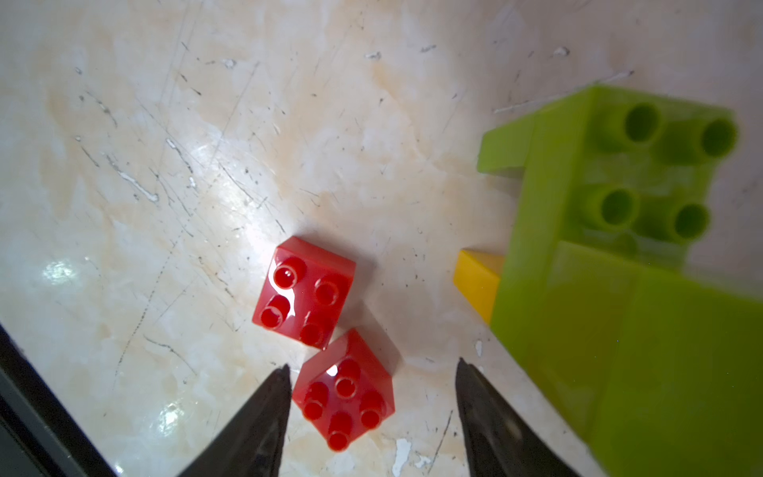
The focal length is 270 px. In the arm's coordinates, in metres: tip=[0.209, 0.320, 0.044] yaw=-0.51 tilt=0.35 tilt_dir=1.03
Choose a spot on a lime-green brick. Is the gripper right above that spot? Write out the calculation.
Lime-green brick: at (605, 307)
Where the gripper would land: (373, 336)
Error right in the image ≈ 0.041 m
Error up in the image ≈ 0.044 m
Image right, in the arm's axes = (cos(yaw), sin(yaw)) = (cos(-0.51), sin(-0.51)) = (0.873, -0.488)
Image up, in the arm's axes = (-sin(yaw), cos(yaw)) = (0.488, 0.873)
Move = error right × image right + error up × image up = 0.041 × (0.873, -0.488) + 0.044 × (0.488, 0.873) = (0.057, 0.018) m
Target = tip + move = (0.209, 0.320) + (0.057, 0.018) = (0.266, 0.338) m
Distance to move = √(0.057² + 0.018²) = 0.060 m
Lined up (within 0.02 m)? 0.060 ≥ 0.02, so no
